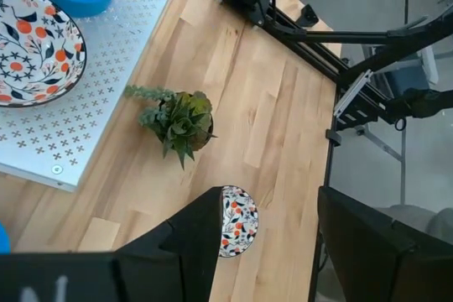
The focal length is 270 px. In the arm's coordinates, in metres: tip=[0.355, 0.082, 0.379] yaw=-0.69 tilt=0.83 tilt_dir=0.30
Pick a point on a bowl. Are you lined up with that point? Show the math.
Bowl: pixel (30, 39)
Spot straight below the gripper: (128, 231)
Gap right in the image ≈ -0.143 m
Gap up in the image ≈ 0.186 m
Image right, in the arm's axes = (cos(yaw), sin(yaw)) = (cos(-0.69), sin(-0.69)) = (0.771, -0.637)
Image up, in the arm's axes = (-sin(yaw), cos(yaw)) = (0.637, 0.771)
Move = gap right × image right + gap up × image up = -0.143 × (0.771, -0.637) + 0.186 × (0.637, 0.771) = (0.008, 0.234) m
New position = tip + move = (0.355, 0.082) + (0.008, 0.234) = (0.363, 0.316) m
Distance to move = √(0.008² + 0.234²) = 0.234 m
Lined up (within 0.02 m)? 0.234 ≥ 0.02, so no
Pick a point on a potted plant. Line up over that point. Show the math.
Potted plant: pixel (177, 118)
Spot straight below the gripper: (128, 231)
Gap right in the image ≈ 0.035 m
Gap up in the image ≈ 0.162 m
Image right, in the arm's axes = (cos(yaw), sin(yaw)) = (cos(-0.69), sin(-0.69)) = (0.771, -0.637)
Image up, in the arm's axes = (-sin(yaw), cos(yaw)) = (0.637, 0.771)
Move = gap right × image right + gap up × image up = 0.035 × (0.771, -0.637) + 0.162 × (0.637, 0.771) = (0.130, 0.103) m
New position = tip + move = (0.355, 0.082) + (0.130, 0.103) = (0.485, 0.185) m
Distance to move = √(0.130² + 0.103²) = 0.166 m
Lined up before the move (within 0.02 m)? 0.166 ≥ 0.02, so no
